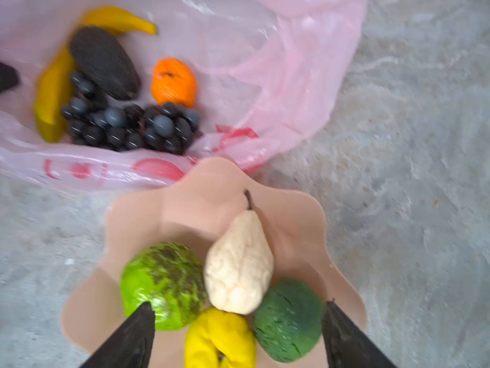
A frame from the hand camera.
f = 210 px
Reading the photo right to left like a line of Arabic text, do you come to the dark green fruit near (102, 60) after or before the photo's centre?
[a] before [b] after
b
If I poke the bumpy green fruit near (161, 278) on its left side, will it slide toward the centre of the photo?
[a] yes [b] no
a
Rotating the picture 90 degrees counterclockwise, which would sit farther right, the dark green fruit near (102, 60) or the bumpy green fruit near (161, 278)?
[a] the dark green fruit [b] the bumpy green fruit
b
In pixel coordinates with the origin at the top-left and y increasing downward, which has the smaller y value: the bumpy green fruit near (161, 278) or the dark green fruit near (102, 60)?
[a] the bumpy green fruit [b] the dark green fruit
b
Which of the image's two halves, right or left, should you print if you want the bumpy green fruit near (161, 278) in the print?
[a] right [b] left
b
